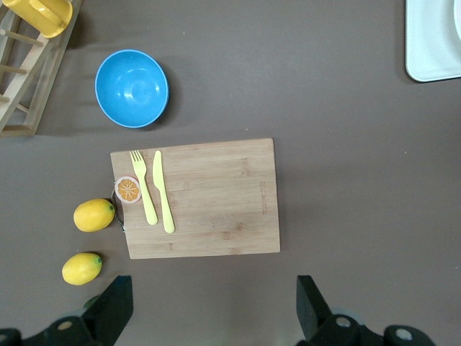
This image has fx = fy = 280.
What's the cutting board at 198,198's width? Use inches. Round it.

Close to 9 inches.

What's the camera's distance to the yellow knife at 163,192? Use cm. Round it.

Roughly 58 centimeters.

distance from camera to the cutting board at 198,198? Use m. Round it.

Maybe 0.58 meters.

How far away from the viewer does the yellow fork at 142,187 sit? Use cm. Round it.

Close to 57 centimeters.

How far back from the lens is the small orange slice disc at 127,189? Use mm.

Somewhere near 578 millimeters.

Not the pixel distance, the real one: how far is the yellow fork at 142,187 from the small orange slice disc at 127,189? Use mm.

~33 millimeters

